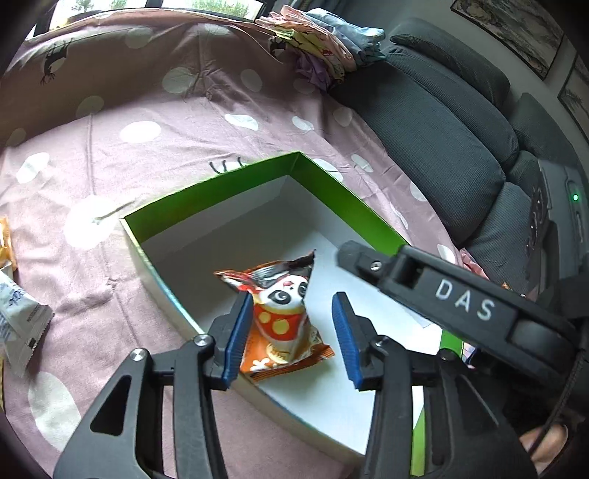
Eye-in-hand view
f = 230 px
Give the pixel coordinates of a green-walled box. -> 342,191
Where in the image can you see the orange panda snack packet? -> 282,324
